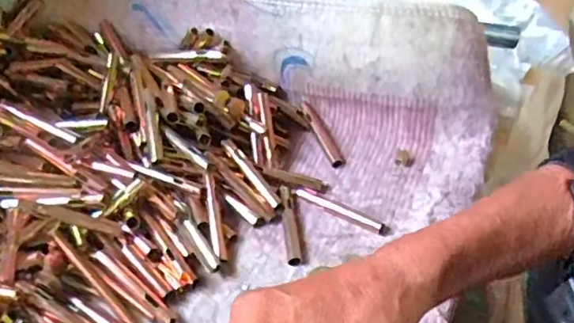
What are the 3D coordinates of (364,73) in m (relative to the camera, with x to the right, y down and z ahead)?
(0.073, -0.083, 0.534)

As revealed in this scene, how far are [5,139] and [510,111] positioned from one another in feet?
1.748

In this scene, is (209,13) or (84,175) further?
(209,13)

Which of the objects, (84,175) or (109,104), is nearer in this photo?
(84,175)

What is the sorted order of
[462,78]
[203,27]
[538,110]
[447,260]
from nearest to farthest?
[447,260] → [462,78] → [203,27] → [538,110]

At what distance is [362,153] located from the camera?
551mm

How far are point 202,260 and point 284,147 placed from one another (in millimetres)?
156

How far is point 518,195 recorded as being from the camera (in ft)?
1.009

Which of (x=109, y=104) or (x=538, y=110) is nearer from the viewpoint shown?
(x=109, y=104)

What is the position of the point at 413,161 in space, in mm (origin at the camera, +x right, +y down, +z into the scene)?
(119, 0, 532)

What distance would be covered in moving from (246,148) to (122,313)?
20.1cm

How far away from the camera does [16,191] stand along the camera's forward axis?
477mm

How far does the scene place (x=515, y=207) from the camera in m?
0.302

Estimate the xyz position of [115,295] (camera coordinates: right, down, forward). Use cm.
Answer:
(-13.6, 10.6, 44.5)

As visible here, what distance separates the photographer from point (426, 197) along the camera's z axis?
49.6cm

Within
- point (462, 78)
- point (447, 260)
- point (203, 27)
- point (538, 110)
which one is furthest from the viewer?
point (538, 110)

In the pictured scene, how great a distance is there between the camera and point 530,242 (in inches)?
12.04

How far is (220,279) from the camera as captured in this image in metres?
0.461

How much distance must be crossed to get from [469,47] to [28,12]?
50.5cm

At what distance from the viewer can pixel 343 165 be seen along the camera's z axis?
1.778 feet

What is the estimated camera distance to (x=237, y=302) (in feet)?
0.931

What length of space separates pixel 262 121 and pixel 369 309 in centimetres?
30.7

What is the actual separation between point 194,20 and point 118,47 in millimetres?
92
